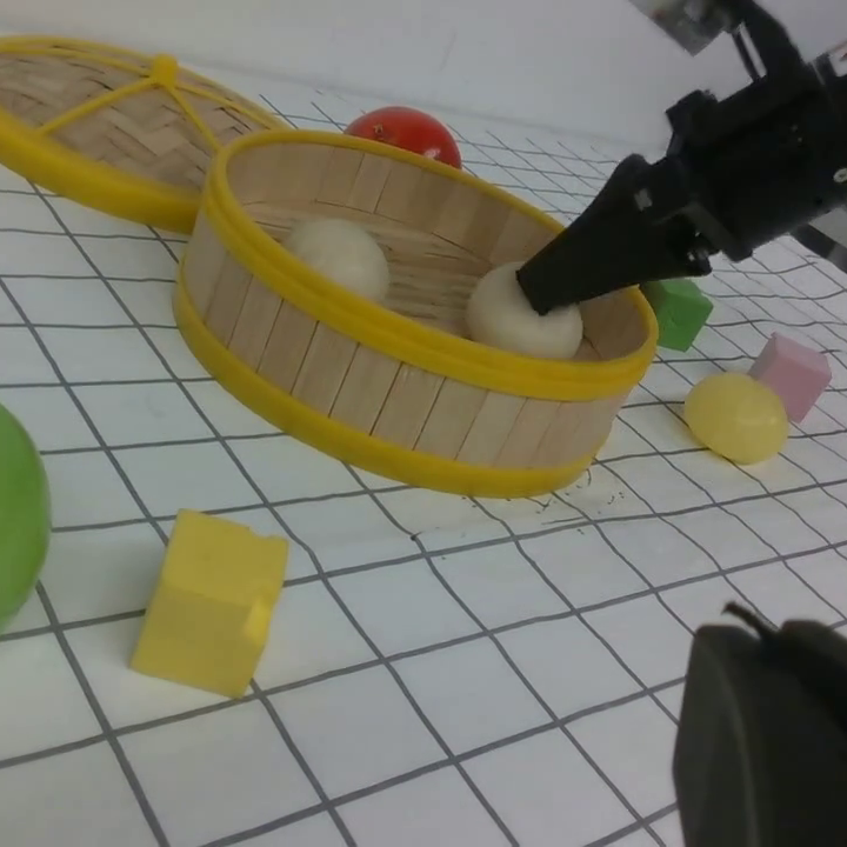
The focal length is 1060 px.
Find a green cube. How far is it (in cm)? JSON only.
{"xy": [682, 307], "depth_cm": 63.8}
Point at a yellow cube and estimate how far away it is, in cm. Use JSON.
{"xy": [201, 642], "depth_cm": 29.8}
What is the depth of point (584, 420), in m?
0.439
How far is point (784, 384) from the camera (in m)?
0.622
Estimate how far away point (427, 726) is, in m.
0.327
